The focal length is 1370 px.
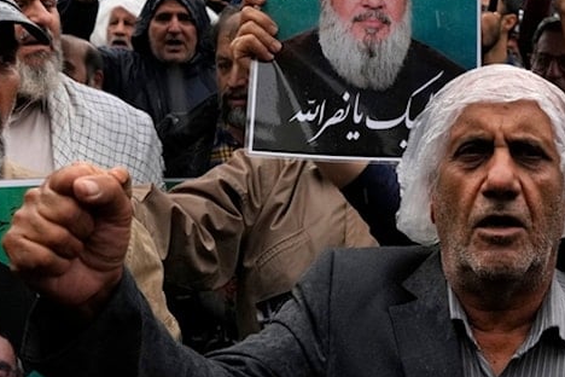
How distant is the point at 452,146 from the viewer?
8.29 feet

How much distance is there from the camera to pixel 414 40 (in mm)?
3304

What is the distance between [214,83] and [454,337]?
4410mm

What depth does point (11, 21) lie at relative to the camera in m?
2.62

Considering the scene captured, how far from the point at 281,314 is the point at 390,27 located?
3.55 ft

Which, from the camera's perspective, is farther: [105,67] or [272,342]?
[105,67]

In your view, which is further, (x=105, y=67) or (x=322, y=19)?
(x=105, y=67)

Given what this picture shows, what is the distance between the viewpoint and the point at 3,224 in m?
2.34

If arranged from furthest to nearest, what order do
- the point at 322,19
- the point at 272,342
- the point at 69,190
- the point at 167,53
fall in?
1. the point at 167,53
2. the point at 322,19
3. the point at 272,342
4. the point at 69,190

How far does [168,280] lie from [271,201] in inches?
13.8

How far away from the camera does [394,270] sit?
249 cm

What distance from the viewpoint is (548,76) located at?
5.31 meters

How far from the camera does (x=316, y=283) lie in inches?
95.1

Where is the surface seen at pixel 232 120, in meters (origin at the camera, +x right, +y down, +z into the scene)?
(-0.16, -0.22, 4.37)

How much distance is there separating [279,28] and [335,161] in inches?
13.6

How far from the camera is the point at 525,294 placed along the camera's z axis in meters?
2.39

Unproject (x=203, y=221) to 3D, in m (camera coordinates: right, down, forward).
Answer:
(-0.20, 0.09, 3.52)

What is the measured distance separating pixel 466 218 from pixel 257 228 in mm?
1258

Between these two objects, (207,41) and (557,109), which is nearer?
(557,109)

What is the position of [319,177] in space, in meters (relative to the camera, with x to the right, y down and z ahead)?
(0.10, -0.03, 3.71)

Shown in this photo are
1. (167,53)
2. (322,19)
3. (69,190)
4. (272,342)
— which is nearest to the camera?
(69,190)

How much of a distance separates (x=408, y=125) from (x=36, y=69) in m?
1.14

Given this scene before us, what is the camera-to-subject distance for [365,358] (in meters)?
2.32
